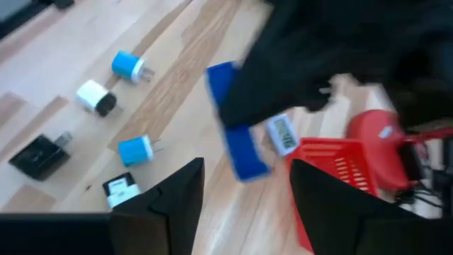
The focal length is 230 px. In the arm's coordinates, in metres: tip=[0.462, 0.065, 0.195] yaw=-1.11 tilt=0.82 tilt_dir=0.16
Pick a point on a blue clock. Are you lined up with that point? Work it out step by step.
Blue clock: at (233, 138)
Going straight down, the gripper lands at: (249, 167)
Offset right in the picture ≈ -0.008 m
Offset up in the picture ≈ 0.014 m
Picture right, in the arm's axes = (cos(yaw), sin(yaw)) = (cos(-1.11), sin(-1.11)) = (0.445, -0.896)
Picture up, in the arm's axes = (-sin(yaw), cos(yaw)) = (0.896, 0.445)
Move = offset right × picture right + offset up × picture up = -0.008 × (0.445, -0.896) + 0.014 × (0.896, 0.445) = (0.009, 0.013) m
New position = tip + move = (0.462, 0.065) + (0.009, 0.013) = (0.471, 0.078) m
Length of the move = √(0.009² + 0.013²) = 0.016 m
Lined up (within 0.02 m)? 0.016 < 0.02, so yes
